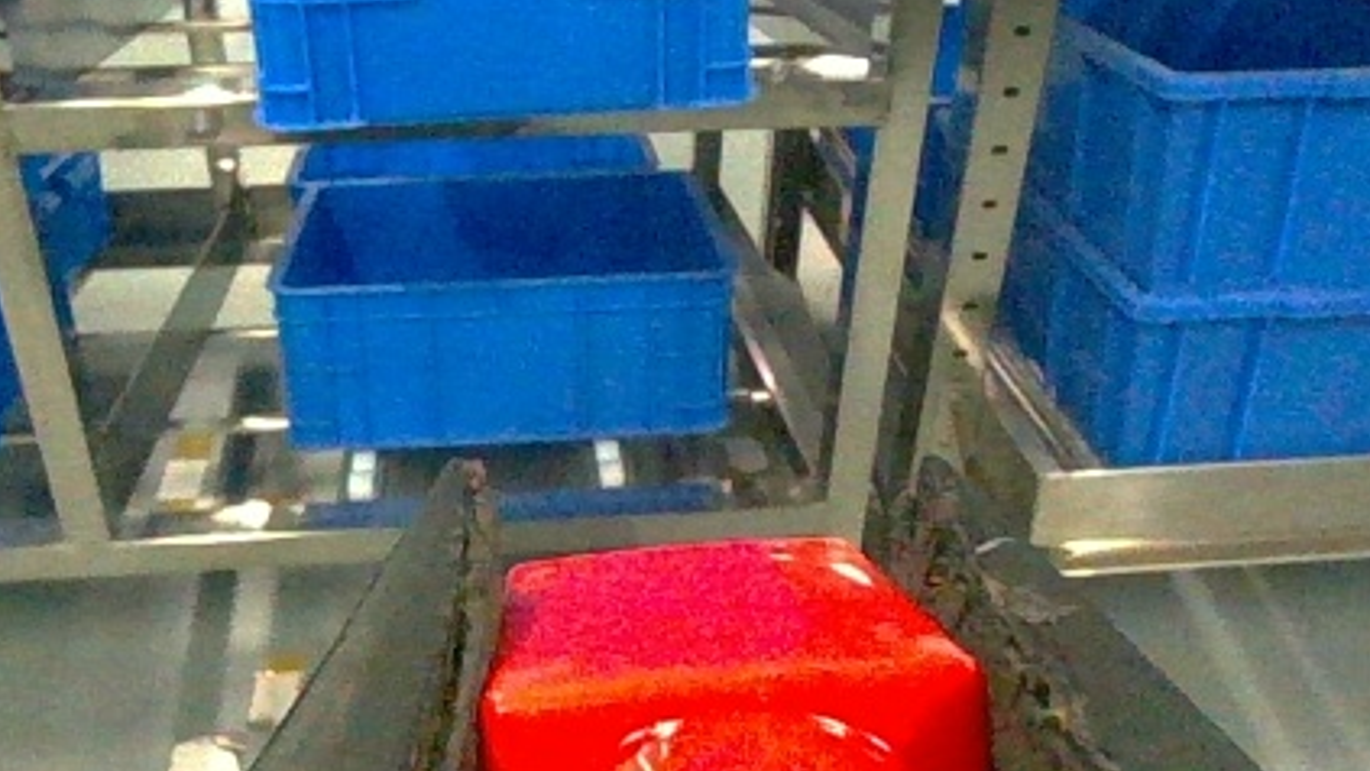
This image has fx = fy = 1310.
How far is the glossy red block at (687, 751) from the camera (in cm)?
8.0
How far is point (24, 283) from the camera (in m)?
0.967
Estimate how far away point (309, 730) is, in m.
0.069
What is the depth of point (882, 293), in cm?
102.5
